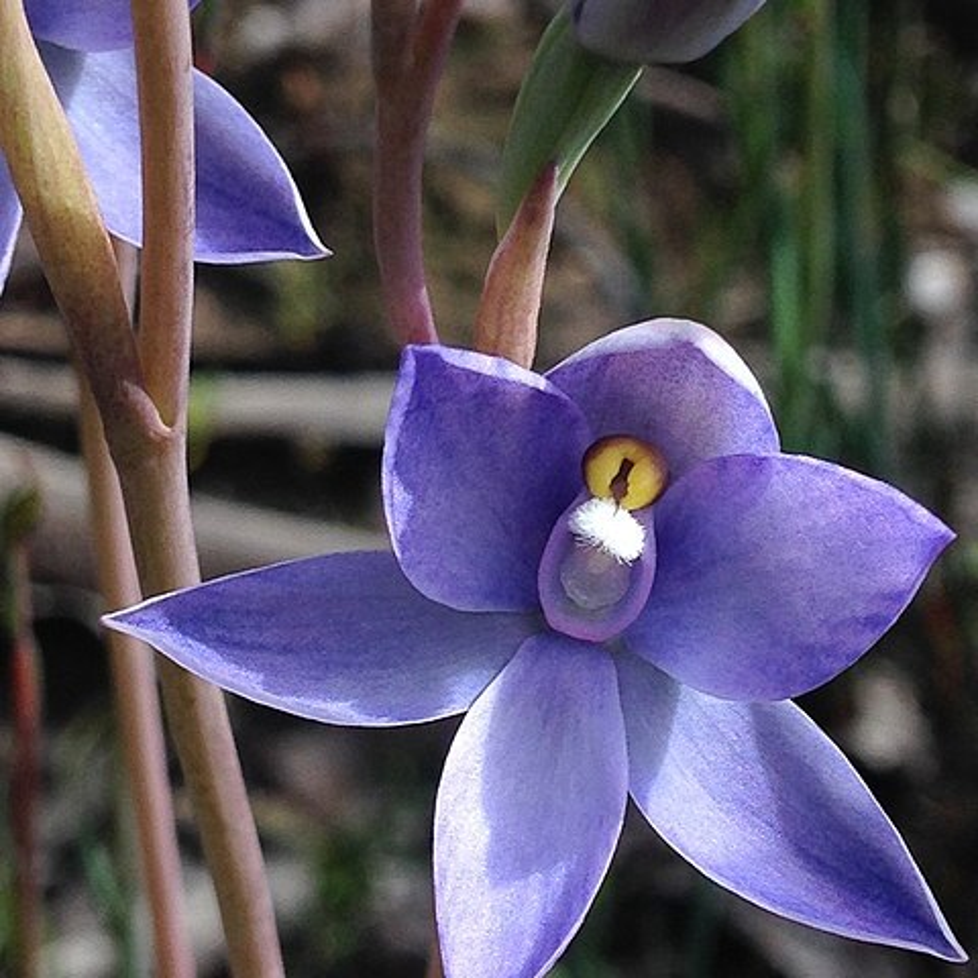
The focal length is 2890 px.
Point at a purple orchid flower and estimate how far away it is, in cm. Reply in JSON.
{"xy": [602, 638], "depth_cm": 11.4}
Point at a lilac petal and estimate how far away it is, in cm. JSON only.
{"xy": [331, 642], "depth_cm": 10.8}
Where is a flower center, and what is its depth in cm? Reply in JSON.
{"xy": [604, 542], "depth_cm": 11.2}
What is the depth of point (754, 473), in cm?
10.8
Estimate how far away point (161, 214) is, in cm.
10.8
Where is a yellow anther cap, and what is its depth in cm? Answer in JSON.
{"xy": [624, 471], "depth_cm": 11.3}
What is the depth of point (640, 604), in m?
0.114
